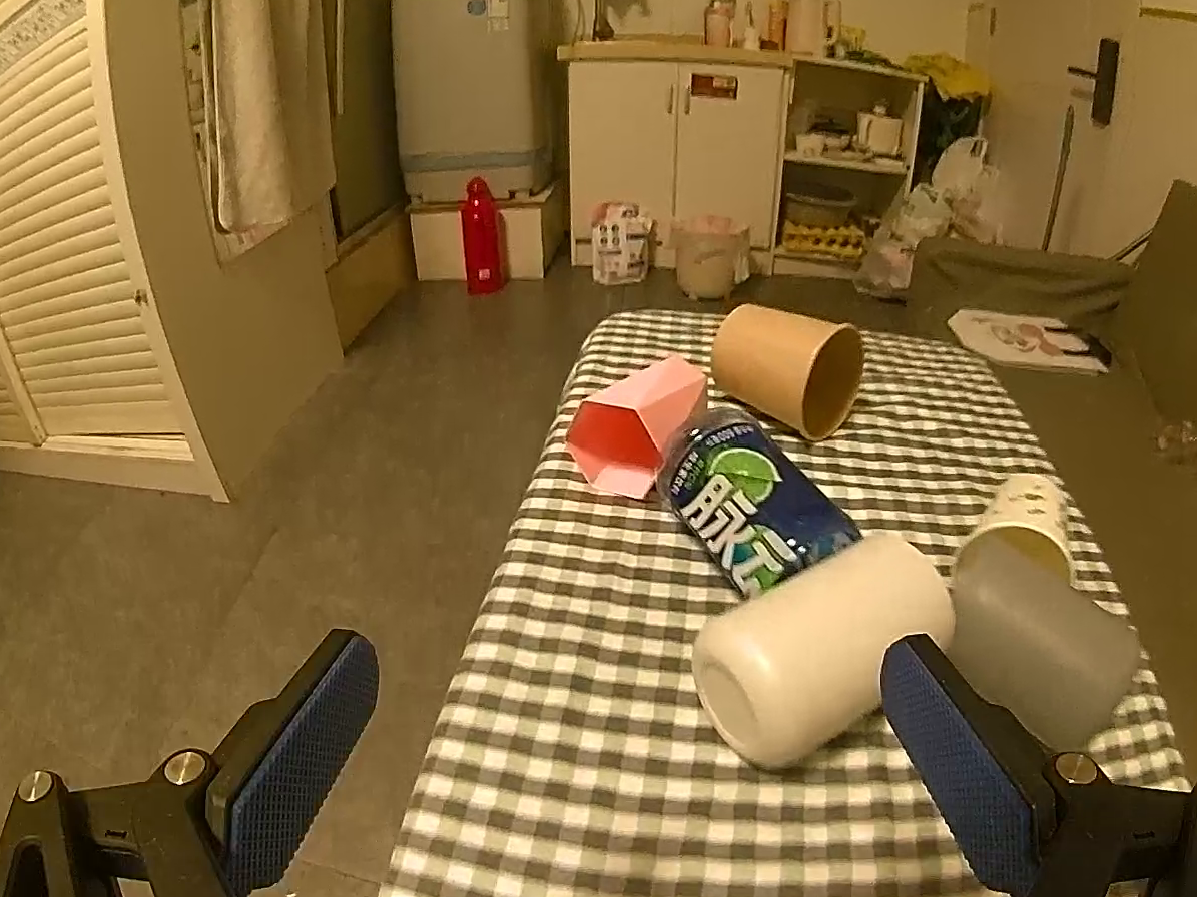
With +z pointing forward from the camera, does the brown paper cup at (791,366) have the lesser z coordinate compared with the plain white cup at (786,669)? no
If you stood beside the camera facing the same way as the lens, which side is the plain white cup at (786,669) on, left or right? right
